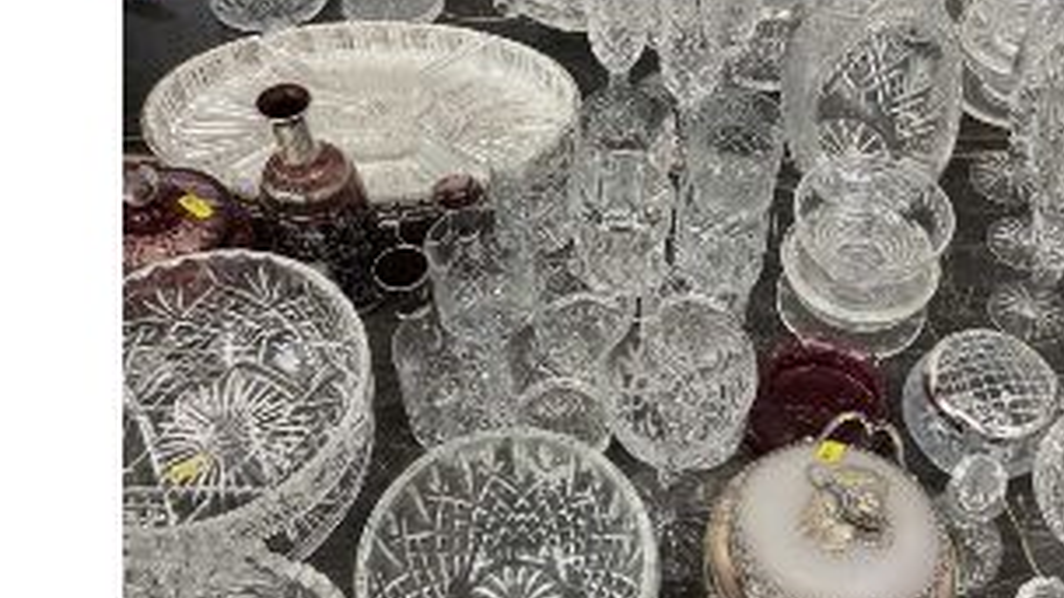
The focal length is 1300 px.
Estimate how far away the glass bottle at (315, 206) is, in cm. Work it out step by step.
Endpoints: (284, 82), (358, 305)
True size ≈ 21.1 cm
Apparent size = sqrt((358 - 284)^2 + (305 - 82)^2) = 235 px
Distance from the camera = focal length * true size / apparent size = 1300 * 21.1 / 235 = 116.7 cm
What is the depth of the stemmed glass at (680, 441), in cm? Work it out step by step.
Endpoints: (753, 343), (664, 567)
True size ≈ 20.4 cm
Apparent size = sqrt((753 - 664)^2 + (567 - 343)^2) = 241 px
Distance from the camera = focal length * true size / apparent size = 1300 * 20.4 / 241 = 110.0 cm
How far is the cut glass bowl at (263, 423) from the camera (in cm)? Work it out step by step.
Endpoints: (248, 249), (248, 540)
True size ≈ 25.3 cm
Apparent size = 540 - 249 = 291 px
Distance from the camera = focal length * true size / apparent size = 1300 * 25.3 / 291 = 113.0 cm
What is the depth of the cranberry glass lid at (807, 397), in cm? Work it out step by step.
Endpoints: (749, 413), (885, 412)
True size ≈ 12.0 cm
Apparent size = sqrt((885 - 749)^2 + (413 - 412)^2) = 136 px
Distance from the camera = focal length * true size / apparent size = 1300 * 12.0 / 136 = 114.7 cm
